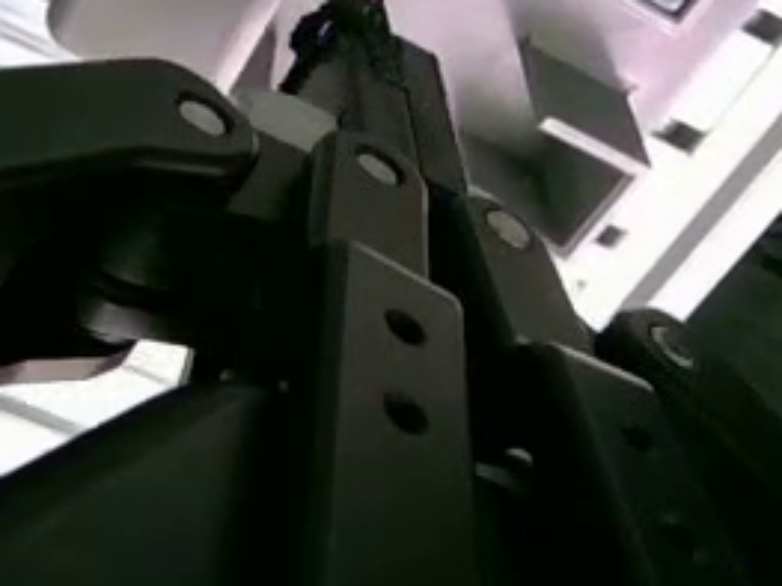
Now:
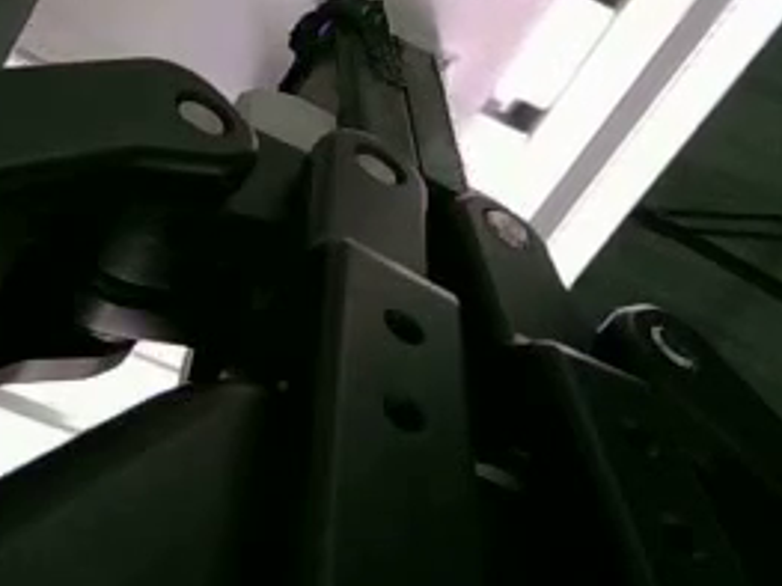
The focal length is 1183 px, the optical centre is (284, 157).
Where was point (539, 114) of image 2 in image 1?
[700, 136]
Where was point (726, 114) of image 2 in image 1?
hidden
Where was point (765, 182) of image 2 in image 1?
out of view
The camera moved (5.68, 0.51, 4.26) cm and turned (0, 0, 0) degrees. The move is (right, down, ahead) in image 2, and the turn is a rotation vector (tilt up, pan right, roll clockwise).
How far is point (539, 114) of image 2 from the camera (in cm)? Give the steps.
Match in image 1: (700, 136)
Lens distortion: small
With the camera's turn undone = (700, 136) rotated by (0, 0, 0) degrees = (700, 136)
Disparity in x = 700 − 539 = 161 px
Pixels from centre = 700 − 284 = 416 px
Depth = (focal length × move right − pixels from centre × move ahead) ÷ disparity = (1183 × 5.68 − 416 × 4.26) ÷ 161 = (6719.44 − 1772.16) ÷ 161 = 4947.28 ÷ 161 = 30.7 cm
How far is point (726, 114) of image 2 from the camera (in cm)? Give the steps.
Match in image 1: hidden, so can't triangulate
Depth by eye ≈ 125.4 cm
